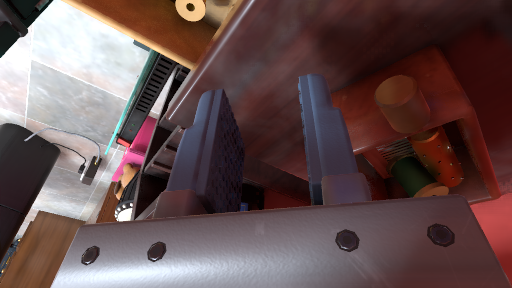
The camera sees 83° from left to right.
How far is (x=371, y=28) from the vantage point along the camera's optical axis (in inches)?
7.19

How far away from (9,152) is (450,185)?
163.4 cm

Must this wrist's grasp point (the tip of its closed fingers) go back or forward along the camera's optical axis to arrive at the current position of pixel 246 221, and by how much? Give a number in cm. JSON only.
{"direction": "back", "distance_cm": 6.3}

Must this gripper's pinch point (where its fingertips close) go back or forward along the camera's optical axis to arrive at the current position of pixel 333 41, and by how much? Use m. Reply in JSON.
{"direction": "forward", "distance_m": 0.061}

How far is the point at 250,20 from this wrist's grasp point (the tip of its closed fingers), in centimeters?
8.3

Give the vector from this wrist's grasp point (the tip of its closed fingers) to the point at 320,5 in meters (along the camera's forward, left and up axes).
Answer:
(0.042, -0.033, 0.070)

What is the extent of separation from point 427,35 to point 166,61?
18.00 inches

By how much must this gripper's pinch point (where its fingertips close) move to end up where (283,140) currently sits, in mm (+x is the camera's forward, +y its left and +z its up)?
(148, -21, -9)

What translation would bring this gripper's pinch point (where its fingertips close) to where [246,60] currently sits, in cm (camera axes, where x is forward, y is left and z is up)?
(7.6, 1.3, 4.7)

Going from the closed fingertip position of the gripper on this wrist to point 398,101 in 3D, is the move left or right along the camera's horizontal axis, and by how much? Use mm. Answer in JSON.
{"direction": "right", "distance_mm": 58}

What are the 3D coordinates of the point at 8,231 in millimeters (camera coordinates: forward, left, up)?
(1210, 1039, -367)

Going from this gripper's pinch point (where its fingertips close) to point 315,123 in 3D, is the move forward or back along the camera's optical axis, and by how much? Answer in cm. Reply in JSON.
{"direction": "back", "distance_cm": 3.7}

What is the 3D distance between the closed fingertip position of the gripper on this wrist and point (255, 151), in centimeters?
16.6

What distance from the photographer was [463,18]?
17.5 cm

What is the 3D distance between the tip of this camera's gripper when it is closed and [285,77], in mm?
96

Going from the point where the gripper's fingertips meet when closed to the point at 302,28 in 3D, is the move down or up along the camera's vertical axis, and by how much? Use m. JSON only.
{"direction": "up", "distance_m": 0.061}

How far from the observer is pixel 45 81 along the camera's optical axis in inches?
44.31

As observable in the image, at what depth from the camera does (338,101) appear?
218 millimetres

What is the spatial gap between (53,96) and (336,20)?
4.427ft

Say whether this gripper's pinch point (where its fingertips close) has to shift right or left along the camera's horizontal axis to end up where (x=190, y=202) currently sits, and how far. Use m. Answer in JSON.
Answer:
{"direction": "left", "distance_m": 0.024}
